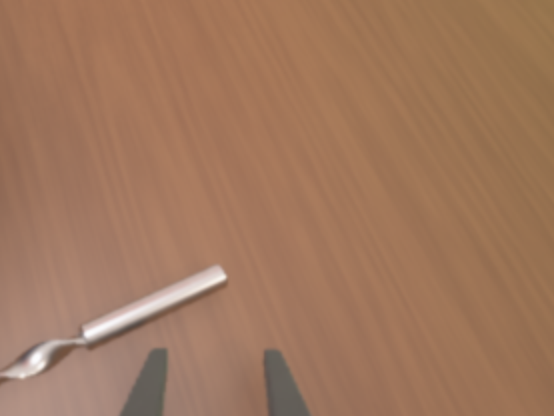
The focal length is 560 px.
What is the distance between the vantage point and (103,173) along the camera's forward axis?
0.508 ft

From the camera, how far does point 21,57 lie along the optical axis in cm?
16.5

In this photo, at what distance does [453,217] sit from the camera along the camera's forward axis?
0.18 m

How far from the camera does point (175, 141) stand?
0.17m

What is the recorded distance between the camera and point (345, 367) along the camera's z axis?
14.8 cm

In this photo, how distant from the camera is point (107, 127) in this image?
16.2 centimetres
